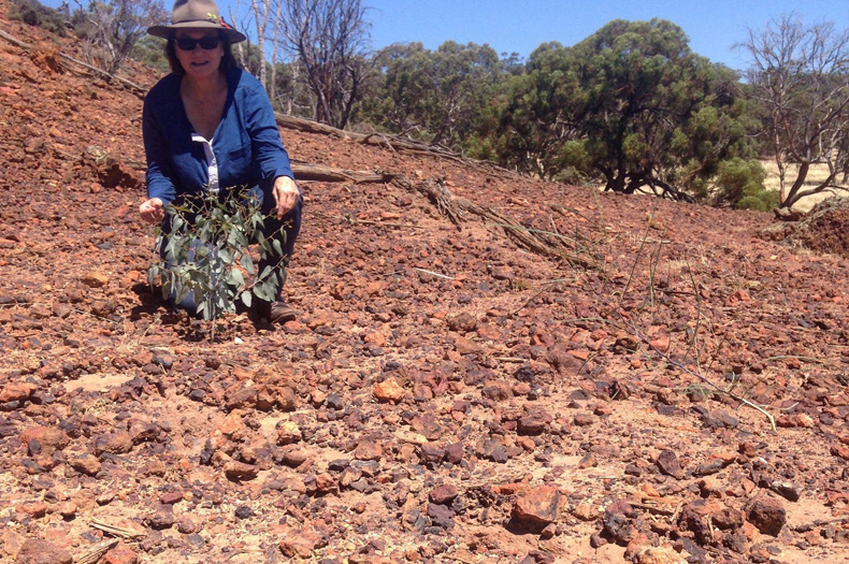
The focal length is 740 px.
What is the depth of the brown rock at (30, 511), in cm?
168.4
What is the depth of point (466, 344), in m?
2.727
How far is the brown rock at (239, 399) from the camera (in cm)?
223.6
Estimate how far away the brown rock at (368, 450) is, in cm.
201.8
